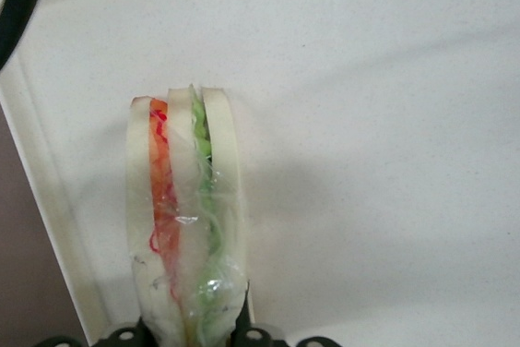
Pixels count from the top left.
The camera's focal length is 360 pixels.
Q: I'm trying to aim at the sandwich near [184, 234] — tell me the sideways and up/down shift. Reply in plain English.
A: Needs 0.3 centimetres to the left and 4.2 centimetres up to point at the sandwich near [184, 234].
